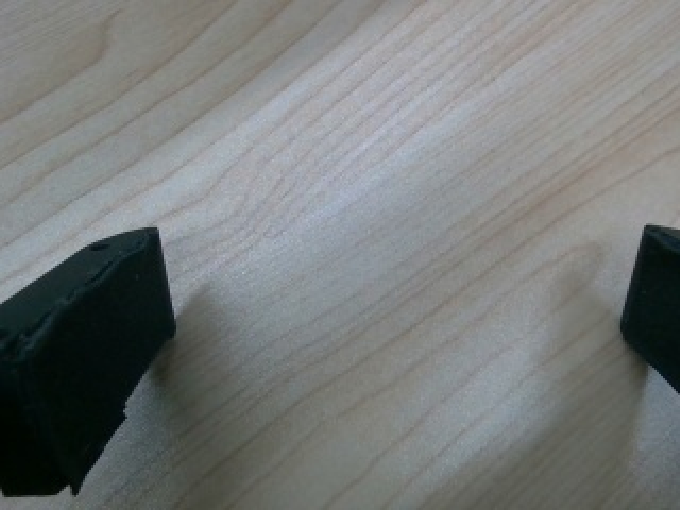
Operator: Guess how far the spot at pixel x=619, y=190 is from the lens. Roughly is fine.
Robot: 4 in.
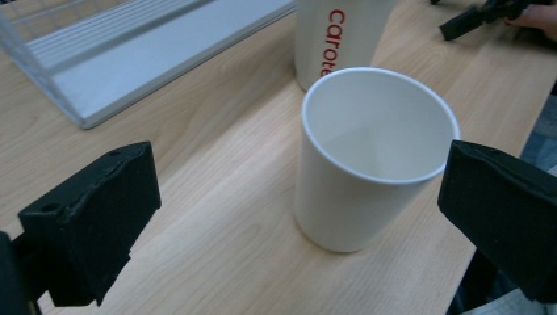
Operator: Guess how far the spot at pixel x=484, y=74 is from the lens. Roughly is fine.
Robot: 13 in.
